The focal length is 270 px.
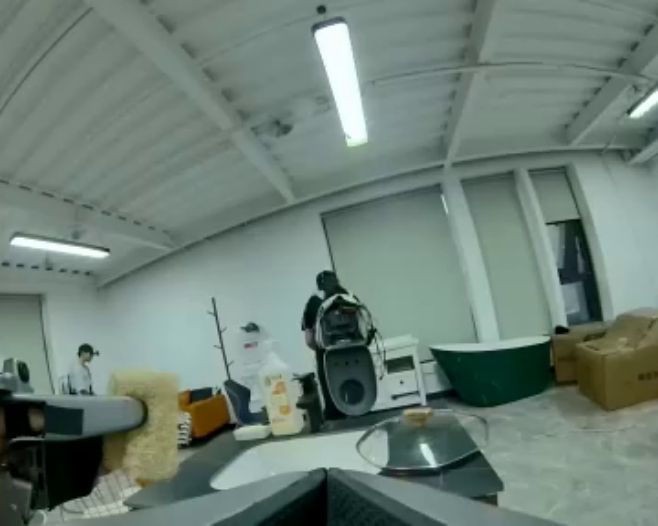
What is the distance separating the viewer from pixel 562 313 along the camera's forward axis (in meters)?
2.69

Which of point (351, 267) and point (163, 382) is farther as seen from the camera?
point (351, 267)

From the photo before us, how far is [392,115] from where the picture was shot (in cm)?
263.1

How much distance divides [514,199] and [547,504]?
3396mm

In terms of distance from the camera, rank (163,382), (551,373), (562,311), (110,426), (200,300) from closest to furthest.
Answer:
(110,426)
(163,382)
(551,373)
(562,311)
(200,300)

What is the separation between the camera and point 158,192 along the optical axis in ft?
9.21

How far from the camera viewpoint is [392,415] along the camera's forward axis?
0.73 metres

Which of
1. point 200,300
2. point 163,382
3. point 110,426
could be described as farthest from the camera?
point 200,300

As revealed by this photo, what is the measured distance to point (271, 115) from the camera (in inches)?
79.47

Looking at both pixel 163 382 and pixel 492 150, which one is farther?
pixel 492 150

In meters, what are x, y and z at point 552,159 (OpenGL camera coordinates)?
(2.854, 1.509, -3.097)

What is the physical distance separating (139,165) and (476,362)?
3582mm

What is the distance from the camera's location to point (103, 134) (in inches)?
71.26

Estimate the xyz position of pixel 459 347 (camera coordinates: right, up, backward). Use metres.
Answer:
(1.366, -0.828, -2.608)

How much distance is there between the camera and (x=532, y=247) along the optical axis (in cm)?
306.1

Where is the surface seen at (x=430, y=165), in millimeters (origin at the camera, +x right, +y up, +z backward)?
(1164, 1178, -3203)

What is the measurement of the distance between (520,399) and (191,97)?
365.8 cm

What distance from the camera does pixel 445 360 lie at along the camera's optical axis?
7.992 feet

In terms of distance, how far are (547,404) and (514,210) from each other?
2.36 metres

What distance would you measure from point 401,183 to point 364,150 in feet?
2.11

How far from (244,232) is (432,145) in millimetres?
2576

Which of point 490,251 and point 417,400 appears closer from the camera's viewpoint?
point 417,400

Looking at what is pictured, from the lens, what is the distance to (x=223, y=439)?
769 mm
